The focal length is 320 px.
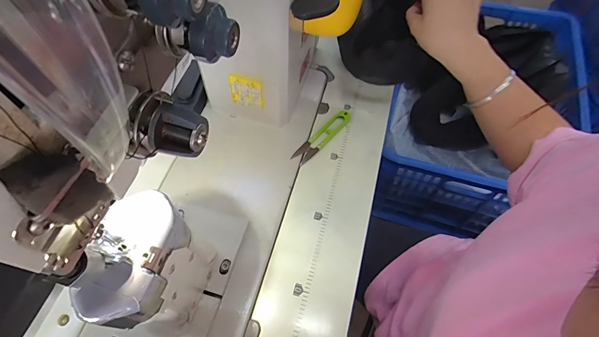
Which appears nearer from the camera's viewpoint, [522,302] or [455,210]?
[522,302]

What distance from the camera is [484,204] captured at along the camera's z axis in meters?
0.711

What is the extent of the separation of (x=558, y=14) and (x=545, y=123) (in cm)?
63.1

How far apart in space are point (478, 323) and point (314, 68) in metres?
0.462

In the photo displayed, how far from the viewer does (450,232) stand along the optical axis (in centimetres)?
87.9

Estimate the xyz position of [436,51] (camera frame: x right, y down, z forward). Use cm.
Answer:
(17.2, -14.6, 40.5)

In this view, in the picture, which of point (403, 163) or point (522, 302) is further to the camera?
point (403, 163)

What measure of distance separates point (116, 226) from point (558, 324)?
1.090ft

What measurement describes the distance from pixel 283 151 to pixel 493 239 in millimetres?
297

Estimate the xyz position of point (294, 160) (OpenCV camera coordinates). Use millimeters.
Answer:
(-7, -12, 493)

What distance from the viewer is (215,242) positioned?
416 millimetres

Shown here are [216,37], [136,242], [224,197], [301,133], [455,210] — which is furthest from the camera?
[455,210]

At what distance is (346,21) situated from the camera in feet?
1.360

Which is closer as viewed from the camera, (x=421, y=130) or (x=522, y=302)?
(x=522, y=302)

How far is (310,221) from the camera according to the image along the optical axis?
0.443 meters

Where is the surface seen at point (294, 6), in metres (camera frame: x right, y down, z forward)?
(-0.006, -0.176, 0.352)

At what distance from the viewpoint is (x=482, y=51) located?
15.41 inches

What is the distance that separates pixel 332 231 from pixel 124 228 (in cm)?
25.8

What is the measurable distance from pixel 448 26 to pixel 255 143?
0.993 feet

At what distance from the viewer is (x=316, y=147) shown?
49.8cm

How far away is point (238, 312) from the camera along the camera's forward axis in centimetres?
38.5

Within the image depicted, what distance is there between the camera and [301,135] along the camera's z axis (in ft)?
1.686

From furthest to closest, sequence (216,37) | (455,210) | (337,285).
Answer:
1. (455,210)
2. (337,285)
3. (216,37)
